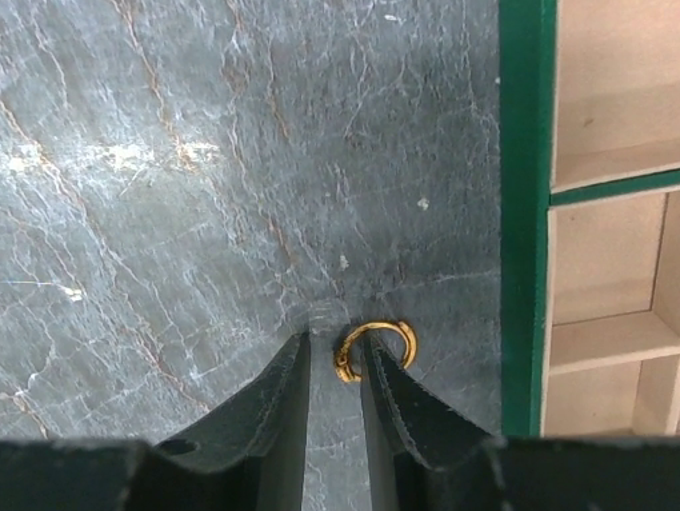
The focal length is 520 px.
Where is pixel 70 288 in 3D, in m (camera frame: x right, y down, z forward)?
(-0.073, 0.009, 0.139)

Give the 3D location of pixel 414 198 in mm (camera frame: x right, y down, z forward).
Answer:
(19, -15, 134)

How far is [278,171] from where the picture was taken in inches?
5.09

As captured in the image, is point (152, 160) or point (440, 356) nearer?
point (152, 160)

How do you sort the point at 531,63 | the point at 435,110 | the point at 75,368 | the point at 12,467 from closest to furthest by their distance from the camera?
the point at 12,467
the point at 531,63
the point at 435,110
the point at 75,368

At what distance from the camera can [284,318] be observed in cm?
14.7

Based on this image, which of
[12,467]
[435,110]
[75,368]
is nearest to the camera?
[12,467]

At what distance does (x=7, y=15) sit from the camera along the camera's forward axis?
112mm

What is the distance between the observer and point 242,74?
119 mm

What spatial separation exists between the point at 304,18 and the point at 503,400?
0.406 ft

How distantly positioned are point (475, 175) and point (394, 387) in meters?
0.06

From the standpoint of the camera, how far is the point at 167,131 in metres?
0.12

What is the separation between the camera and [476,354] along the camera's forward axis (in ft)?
0.51

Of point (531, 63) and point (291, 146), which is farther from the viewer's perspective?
point (291, 146)

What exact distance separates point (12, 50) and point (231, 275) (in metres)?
0.07

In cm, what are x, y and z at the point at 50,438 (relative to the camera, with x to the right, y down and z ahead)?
(-9.1, 5.7, 16.1)

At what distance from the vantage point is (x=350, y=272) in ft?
0.47

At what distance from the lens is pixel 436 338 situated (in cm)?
15.3

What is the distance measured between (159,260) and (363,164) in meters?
0.06

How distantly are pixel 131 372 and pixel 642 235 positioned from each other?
5.81 inches

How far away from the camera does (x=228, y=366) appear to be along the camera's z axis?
153mm

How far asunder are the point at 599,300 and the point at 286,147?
96mm
